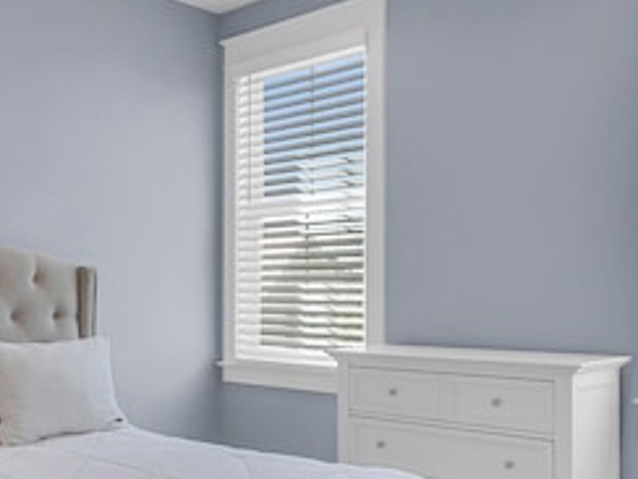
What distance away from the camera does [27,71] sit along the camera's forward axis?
3616mm

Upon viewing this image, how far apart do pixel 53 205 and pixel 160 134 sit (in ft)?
2.56

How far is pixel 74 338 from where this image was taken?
3.58m

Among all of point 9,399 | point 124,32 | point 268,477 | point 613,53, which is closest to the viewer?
point 268,477

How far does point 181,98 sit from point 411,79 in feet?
3.85

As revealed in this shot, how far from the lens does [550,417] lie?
3.04m

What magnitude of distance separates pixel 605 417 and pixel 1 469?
2.11 meters

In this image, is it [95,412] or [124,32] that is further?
[124,32]

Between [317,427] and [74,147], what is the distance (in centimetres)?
176

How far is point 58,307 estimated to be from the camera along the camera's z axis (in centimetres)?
353

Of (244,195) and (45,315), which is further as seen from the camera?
(244,195)

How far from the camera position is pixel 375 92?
4.06 m

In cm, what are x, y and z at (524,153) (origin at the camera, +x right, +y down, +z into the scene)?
(77, -33, 365)

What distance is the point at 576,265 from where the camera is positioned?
3483 millimetres

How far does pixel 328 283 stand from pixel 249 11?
58.3 inches

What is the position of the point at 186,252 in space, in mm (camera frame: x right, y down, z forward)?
(-692, 67, 4391)

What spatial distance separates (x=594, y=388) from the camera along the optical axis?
3157mm

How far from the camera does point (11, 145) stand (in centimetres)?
353

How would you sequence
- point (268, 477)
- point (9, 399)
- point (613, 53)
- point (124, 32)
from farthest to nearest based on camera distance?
point (124, 32) > point (613, 53) > point (9, 399) > point (268, 477)

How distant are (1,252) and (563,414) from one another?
219 cm

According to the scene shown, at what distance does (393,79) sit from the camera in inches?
158

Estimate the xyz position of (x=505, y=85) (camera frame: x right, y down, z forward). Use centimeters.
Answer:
(71, -60, 371)

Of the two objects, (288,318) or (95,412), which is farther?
(288,318)
